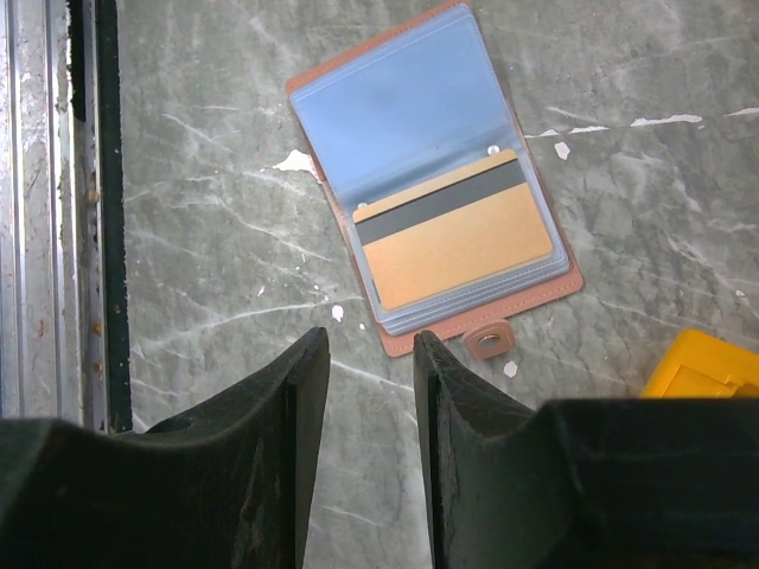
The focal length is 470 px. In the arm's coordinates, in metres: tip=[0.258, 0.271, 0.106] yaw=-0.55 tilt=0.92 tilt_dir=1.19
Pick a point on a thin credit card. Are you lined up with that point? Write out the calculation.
Thin credit card: pixel (467, 225)
Going straight down, the gripper lands at: (417, 319)
Error right in the picture: about 0.024 m
Error up in the picture: about 0.045 m
Picture right, in the arm's axes = (cos(yaw), sin(yaw)) = (cos(-0.55), sin(-0.55)) = (0.853, -0.523)
Picture up, in the arm's axes = (-sin(yaw), cos(yaw)) = (0.523, 0.853)
Move = error right * picture right + error up * picture up = 0.024 * (0.853, -0.523) + 0.045 * (0.523, 0.853) = (0.044, 0.026) m
New position = tip + move = (0.258, 0.271) + (0.044, 0.026) = (0.302, 0.297) m
Length of the move = sqrt(0.044^2 + 0.026^2) = 0.051 m
Lined up (within 0.02 m)? 0.051 >= 0.02, so no
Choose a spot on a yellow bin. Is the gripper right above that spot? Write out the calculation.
Yellow bin: pixel (702, 366)
Going straight down, the gripper lands at: (417, 319)
Error right in the picture: about 0.116 m
Error up in the picture: about -0.016 m
Picture right, in the arm's axes = (cos(yaw), sin(yaw)) = (cos(-0.55), sin(-0.55)) = (0.853, -0.523)
Picture up, in the arm's axes = (-sin(yaw), cos(yaw)) = (0.523, 0.853)
Move = error right * picture right + error up * picture up = 0.116 * (0.853, -0.523) + (-0.016) * (0.523, 0.853) = (0.091, -0.074) m
New position = tip + move = (0.258, 0.271) + (0.091, -0.074) = (0.349, 0.197) m
Length of the move = sqrt(0.091^2 + (-0.074)^2) = 0.117 m
Lined up (within 0.02 m)? 0.117 >= 0.02, so no
